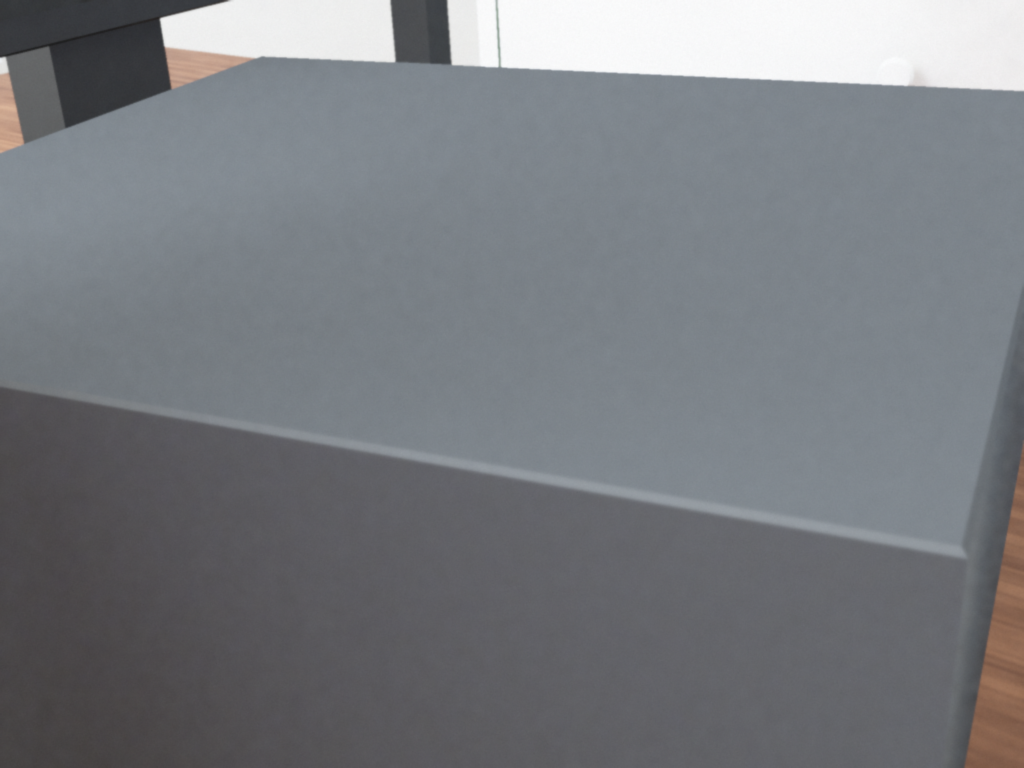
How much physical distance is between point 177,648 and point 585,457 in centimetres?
7.4

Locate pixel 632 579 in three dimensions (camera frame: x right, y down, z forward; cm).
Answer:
(1.4, 2.3, 15.0)

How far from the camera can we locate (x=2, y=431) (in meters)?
0.184

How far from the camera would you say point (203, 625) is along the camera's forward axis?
0.184m

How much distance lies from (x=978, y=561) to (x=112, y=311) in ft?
0.430

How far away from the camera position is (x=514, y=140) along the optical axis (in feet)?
0.923

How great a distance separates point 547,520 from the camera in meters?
0.151

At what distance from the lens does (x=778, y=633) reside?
0.475ft

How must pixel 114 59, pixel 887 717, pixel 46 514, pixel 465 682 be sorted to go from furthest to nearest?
pixel 114 59
pixel 46 514
pixel 465 682
pixel 887 717

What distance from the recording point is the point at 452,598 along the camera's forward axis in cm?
16.3

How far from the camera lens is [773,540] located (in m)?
0.140

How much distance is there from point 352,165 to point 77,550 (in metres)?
0.111

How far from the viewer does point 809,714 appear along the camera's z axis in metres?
0.148

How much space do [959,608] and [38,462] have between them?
0.124 meters

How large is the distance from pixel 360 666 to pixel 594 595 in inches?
1.54

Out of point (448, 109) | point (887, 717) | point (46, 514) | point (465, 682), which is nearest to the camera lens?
point (887, 717)

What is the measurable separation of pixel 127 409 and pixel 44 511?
0.091ft

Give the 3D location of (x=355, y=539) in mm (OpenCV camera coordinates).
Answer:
(-20, 20, 165)

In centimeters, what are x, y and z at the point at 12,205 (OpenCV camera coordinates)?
(-9.8, -3.5, 25.6)

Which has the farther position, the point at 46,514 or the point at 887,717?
the point at 46,514

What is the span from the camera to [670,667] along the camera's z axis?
15.3 cm

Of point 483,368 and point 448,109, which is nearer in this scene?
point 483,368
